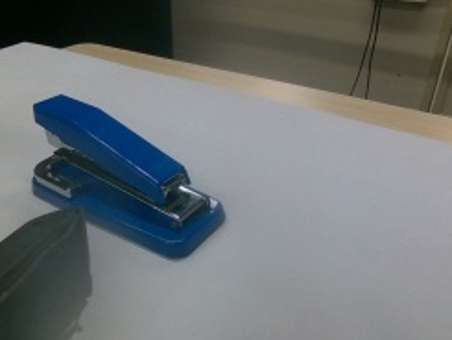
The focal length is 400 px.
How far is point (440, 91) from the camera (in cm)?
133.1
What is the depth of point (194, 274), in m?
0.211
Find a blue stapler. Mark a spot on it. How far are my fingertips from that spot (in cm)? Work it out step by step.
Where the fingertips would meet: pixel (269, 218), depth ≈ 11.2 cm
Blue stapler: pixel (109, 172), depth ≈ 24.4 cm
Forward = object depth − fingertip depth = 24.4 − 11.2 = 13.2 cm
Right of the fingertips ≈ -8.6 cm
Down from the fingertips ≈ -2.0 cm
Straight-line distance = √(forward² + right² + down²) = √(13.2² + (-8.6)² + (-2.0)²) = 15.9 cm
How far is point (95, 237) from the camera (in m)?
0.235
